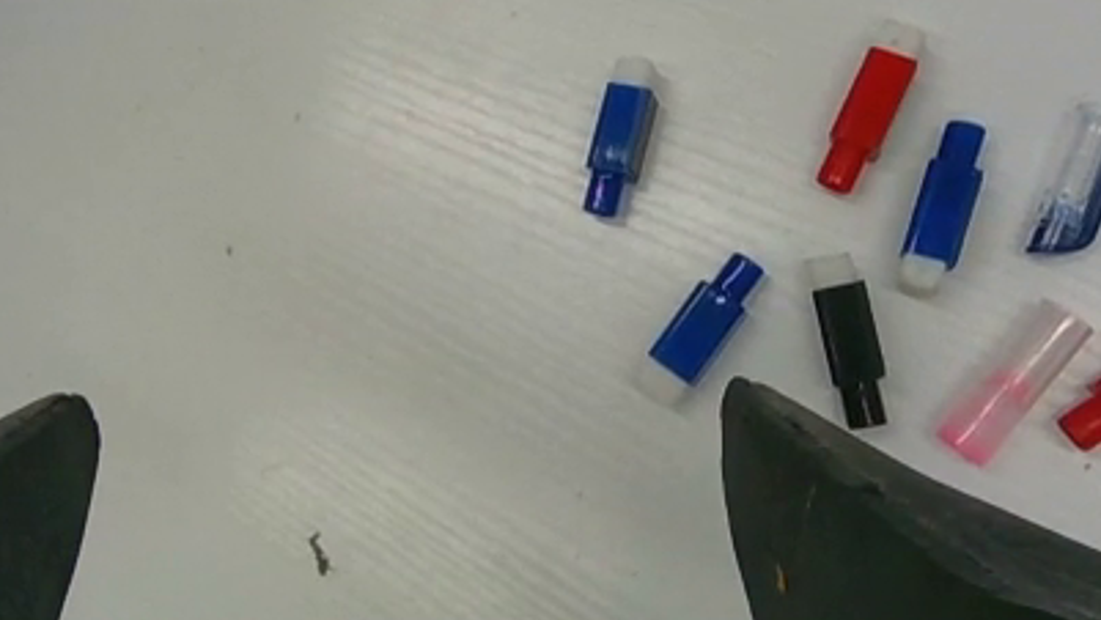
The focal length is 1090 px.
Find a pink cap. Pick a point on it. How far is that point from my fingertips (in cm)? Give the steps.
Where the fingertips would meet: at (403, 414), depth ≈ 14.9 cm
Pink cap: at (1044, 341), depth ≈ 23.4 cm
Ahead = object depth − fingertip depth = 23.4 − 14.9 = 8.5 cm
Right of the fingertips ≈ 13.7 cm
Down from the fingertips ≈ -0.4 cm
Straight-line distance = √(ahead² + right² + down²) = √(8.5² + 13.7² + (-0.4)²) = 16.1 cm
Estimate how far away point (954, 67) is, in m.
0.255
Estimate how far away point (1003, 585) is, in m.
0.078
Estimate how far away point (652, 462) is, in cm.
26.9
